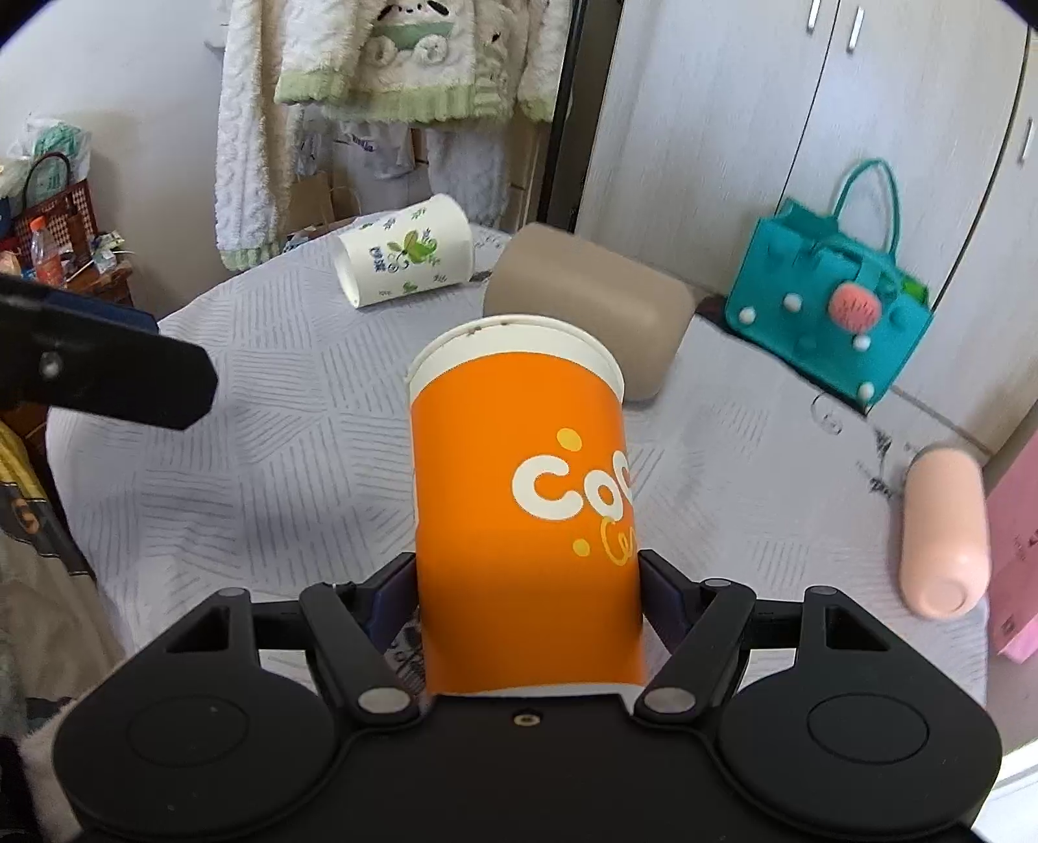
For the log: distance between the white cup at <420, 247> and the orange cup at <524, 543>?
Approximately 235 mm.
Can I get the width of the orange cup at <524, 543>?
60 mm
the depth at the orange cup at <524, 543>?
About 110 mm from the camera.
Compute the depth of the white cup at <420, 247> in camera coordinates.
It's 280 mm away.
